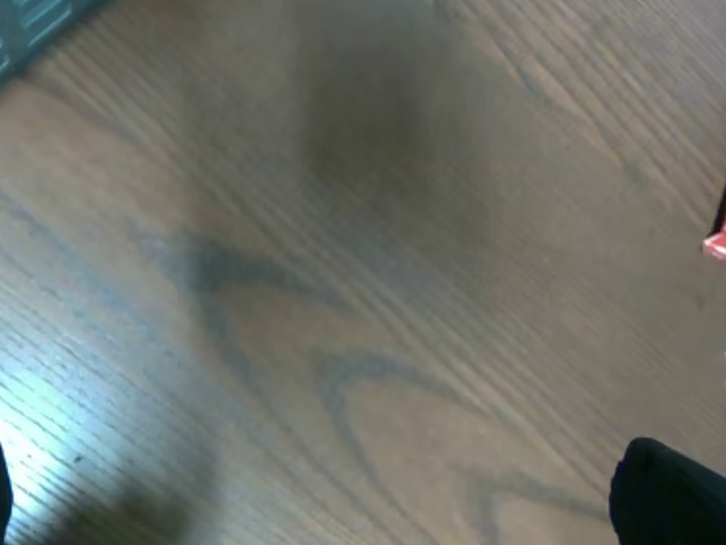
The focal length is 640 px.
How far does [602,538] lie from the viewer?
1.292ft

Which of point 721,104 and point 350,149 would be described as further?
point 721,104

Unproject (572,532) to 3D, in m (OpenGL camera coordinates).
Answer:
(0.122, -0.152, -0.388)

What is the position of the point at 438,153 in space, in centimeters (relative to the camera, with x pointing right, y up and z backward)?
(4.4, 7.1, -38.2)

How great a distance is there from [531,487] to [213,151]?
0.867 feet

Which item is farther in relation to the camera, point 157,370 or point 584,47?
point 584,47

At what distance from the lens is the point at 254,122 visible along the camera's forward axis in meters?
0.35

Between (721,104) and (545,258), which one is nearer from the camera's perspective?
(545,258)

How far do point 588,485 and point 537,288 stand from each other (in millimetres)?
121

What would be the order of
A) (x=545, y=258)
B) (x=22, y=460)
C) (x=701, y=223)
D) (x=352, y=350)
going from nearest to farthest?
1. (x=22, y=460)
2. (x=352, y=350)
3. (x=545, y=258)
4. (x=701, y=223)

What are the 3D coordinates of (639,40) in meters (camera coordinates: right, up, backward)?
(0.186, 0.158, -0.440)

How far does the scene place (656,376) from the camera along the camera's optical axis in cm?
41.8

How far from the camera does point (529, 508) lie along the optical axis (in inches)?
14.95

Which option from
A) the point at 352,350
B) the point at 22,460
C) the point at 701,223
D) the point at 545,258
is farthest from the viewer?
the point at 701,223

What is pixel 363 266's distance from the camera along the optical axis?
360mm

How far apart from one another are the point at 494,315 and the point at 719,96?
0.24 metres

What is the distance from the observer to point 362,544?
13.59 inches

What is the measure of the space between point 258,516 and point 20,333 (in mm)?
152

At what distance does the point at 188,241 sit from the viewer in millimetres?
329

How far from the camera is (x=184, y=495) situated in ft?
1.04

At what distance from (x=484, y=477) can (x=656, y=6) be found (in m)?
0.34

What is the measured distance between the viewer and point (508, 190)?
396 millimetres

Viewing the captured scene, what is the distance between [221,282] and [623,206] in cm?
26.3
